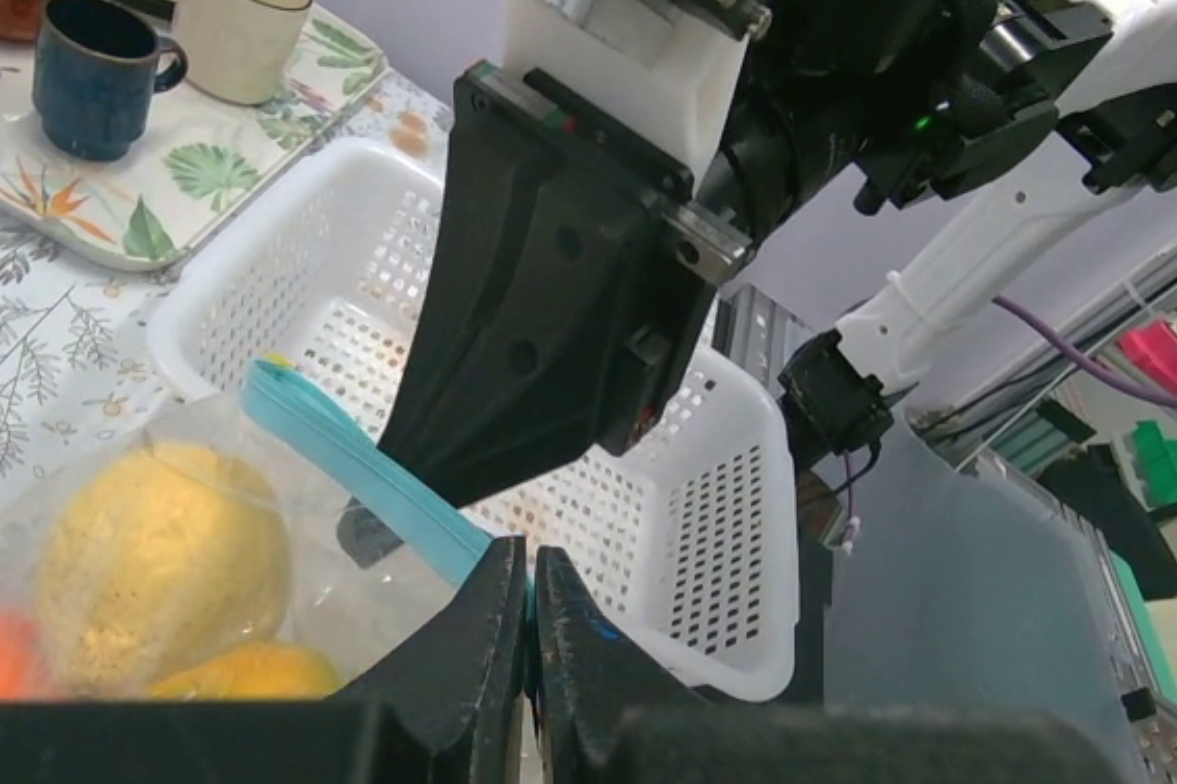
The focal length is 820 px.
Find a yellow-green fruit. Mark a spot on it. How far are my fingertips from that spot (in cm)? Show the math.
Where the fingertips would meet: at (529, 555), depth: about 14.9 cm
Yellow-green fruit: at (167, 554), depth: about 22.2 cm
Ahead = object depth - fingertip depth = 22.2 - 14.9 = 7.3 cm
Right of the fingertips: about -10.0 cm
Down from the fingertips: about 0.9 cm
Total distance = sqrt(ahead^2 + right^2 + down^2) = sqrt(7.3^2 + (-10.0)^2 + 0.9^2) = 12.4 cm
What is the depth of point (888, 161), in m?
0.265
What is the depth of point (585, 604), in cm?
10.8
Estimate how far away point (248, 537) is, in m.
0.236
